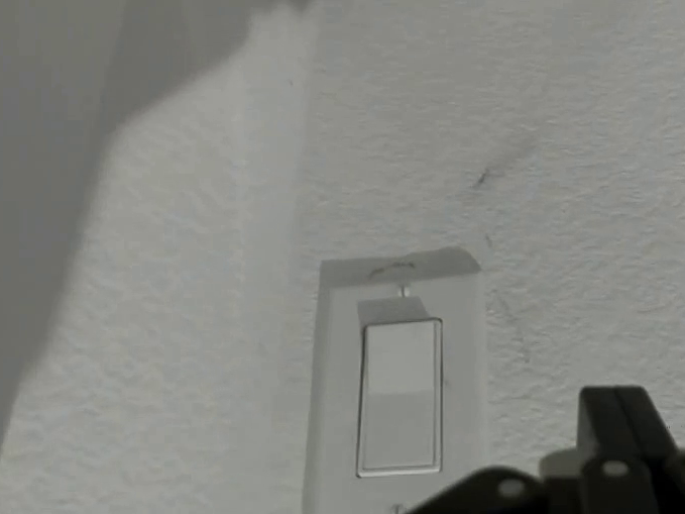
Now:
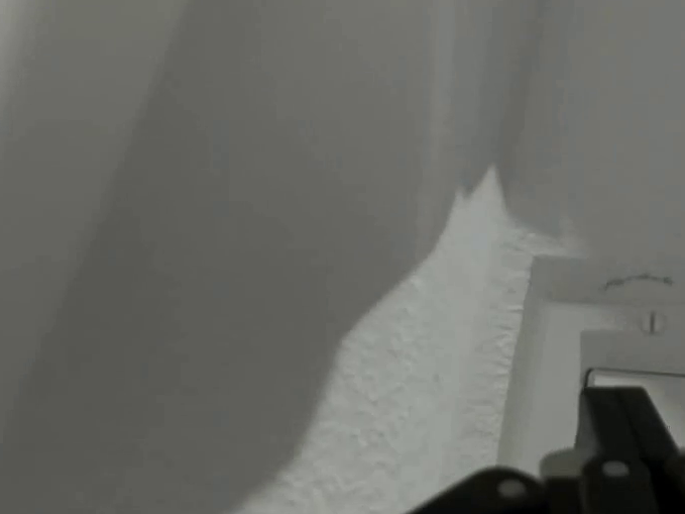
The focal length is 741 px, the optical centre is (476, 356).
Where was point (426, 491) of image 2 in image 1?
[262, 421]
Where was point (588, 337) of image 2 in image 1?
[362, 305]
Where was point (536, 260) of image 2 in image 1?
[323, 262]
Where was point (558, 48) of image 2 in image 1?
[323, 119]
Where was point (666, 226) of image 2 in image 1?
[407, 231]
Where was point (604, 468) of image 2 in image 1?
on the gripper
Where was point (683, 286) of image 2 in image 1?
[421, 266]
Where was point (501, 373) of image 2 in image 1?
[307, 338]
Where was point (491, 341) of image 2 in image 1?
[298, 319]
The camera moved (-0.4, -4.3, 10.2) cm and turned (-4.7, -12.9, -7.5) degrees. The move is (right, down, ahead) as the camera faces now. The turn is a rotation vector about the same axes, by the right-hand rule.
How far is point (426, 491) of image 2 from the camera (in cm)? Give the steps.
Match in image 1: (262, 421)
Lens distortion: small
Corrected for the turn = (262, 421) rotated by (4.7, 12.9, 7.5) degrees = (432, 342)
Disparity in y = 342 − 491 = -149 px
Pixels from centre = 342 − 356 = -14 px
Depth = (focal length × move down − pixels from centre × move ahead) ÷ disparity = (741 × (-4.3) − (-14) × 10.2) ÷ (-149) = (-3186.3 − (-142.8)) ÷ (-149) = -3043.5 ÷ (-149) = 20.4 cm
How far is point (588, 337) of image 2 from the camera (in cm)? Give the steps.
Match in image 1: (362, 305)
Lens distortion: small
Corrected for the turn = (362, 305) rotated by (4.7, 12.9, 7.5) degrees = (541, 240)
Disparity in y = 240 − 337 = -97 px
Pixels from centre = 240 − 356 = -116 px
Depth = (focal length × move down − pixels from centre × move ahead) ÷ disparity = (741 × (-4.3) − (-116) × 10.2) ÷ (-97) = (-3186.3 − (-1183.2)) ÷ (-97) = -2003.1 ÷ (-97) = 20.7 cm
